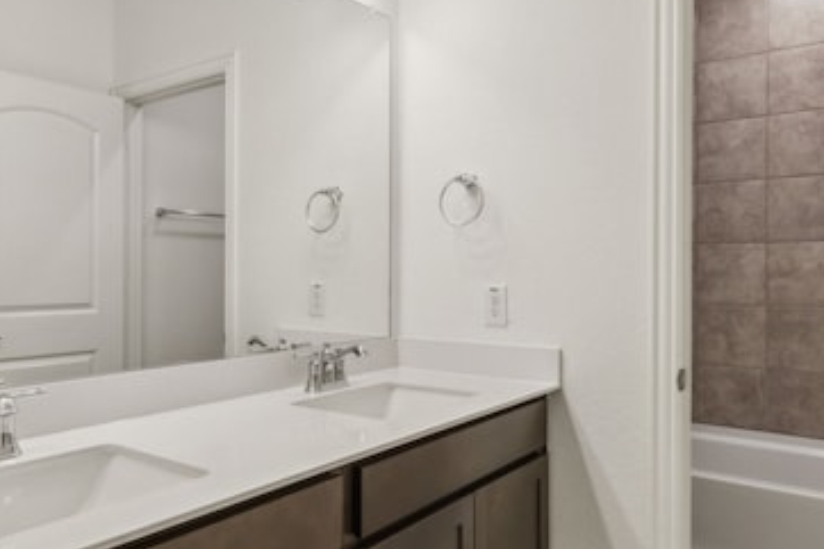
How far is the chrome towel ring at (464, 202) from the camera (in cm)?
214.3
